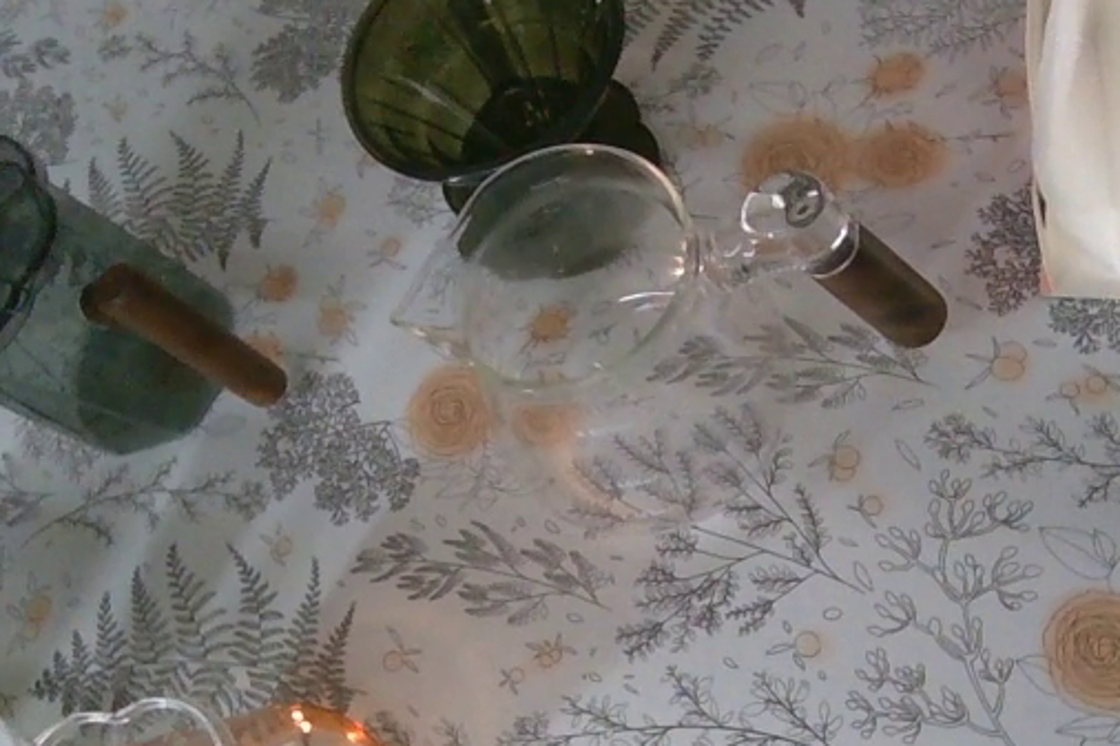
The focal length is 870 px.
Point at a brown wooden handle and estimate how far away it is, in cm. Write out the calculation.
Location: (127, 299)
Endpoints: (91, 283), (286, 383)
Span in pixels = √((286 − 91)² + (383 − 283)²) = 219 px
Real span ≈ 7.9 cm
Distance = focal length × real span / span in pixels = 870 × 7.9 / 219 = 31.4 cm
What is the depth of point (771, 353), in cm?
33.5
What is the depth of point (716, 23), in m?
0.380
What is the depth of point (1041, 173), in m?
0.275
